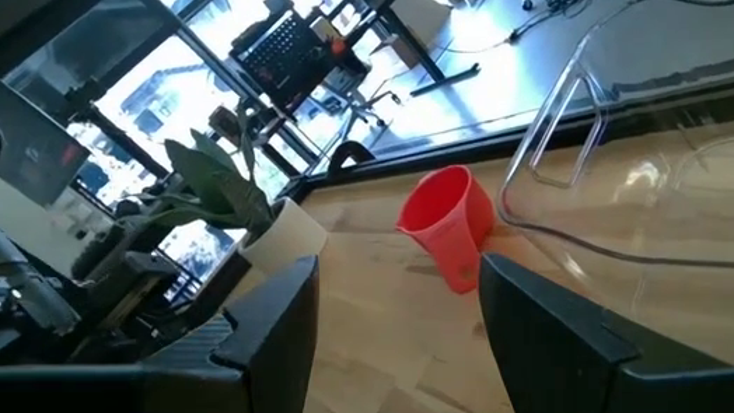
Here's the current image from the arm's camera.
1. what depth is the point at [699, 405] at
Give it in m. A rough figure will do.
0.05 meters
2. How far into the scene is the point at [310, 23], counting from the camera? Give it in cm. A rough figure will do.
252 centimeters
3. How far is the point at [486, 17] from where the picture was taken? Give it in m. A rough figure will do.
3.72 meters
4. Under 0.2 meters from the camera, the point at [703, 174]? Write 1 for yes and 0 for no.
0
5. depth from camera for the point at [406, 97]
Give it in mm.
3696 millimeters
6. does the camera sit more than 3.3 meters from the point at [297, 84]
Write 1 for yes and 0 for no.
0
